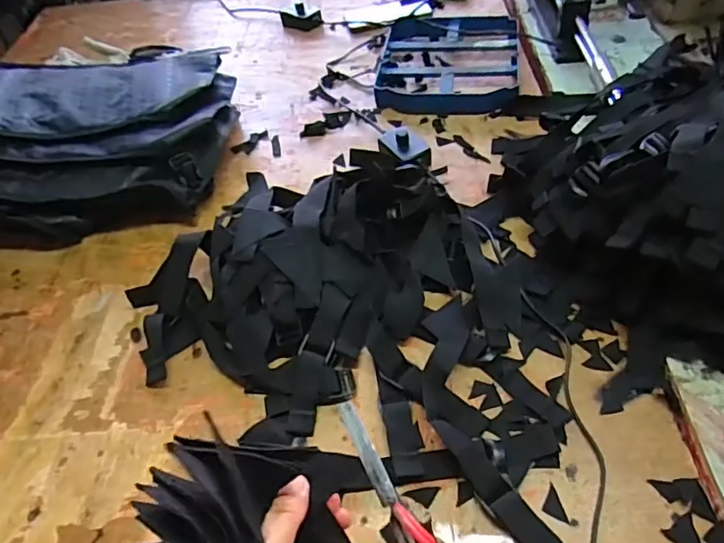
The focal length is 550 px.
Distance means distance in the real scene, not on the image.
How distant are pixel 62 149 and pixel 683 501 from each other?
2.678ft

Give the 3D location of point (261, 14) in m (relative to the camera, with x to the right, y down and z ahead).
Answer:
(-0.201, -0.523, 1.150)

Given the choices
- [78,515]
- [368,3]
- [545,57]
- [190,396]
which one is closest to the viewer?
[78,515]

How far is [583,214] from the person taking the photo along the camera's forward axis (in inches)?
21.05

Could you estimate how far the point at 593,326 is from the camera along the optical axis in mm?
560

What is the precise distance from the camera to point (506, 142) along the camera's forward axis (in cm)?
74.7

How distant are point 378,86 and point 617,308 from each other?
1.625ft

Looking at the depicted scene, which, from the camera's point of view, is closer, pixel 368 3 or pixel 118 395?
pixel 118 395

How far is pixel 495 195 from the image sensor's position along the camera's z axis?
2.196 ft

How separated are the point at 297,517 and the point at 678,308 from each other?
39.1 centimetres

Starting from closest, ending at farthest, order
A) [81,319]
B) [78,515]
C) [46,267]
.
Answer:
[78,515], [81,319], [46,267]

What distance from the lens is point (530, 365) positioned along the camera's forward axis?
53.1cm

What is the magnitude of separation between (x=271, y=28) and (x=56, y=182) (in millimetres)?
550

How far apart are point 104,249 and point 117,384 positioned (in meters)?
0.217

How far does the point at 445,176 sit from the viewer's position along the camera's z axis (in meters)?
0.737

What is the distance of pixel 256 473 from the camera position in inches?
13.53

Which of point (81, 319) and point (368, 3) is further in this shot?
point (368, 3)

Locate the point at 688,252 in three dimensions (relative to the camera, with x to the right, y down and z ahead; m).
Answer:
(0.281, -0.016, 0.455)

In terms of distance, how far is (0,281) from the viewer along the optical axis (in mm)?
717

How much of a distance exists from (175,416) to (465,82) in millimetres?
628

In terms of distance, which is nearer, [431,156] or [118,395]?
[118,395]

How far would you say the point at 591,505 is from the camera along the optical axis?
1.445 feet

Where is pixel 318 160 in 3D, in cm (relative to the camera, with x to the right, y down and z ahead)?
(-6.0, -15.7, 79.2)
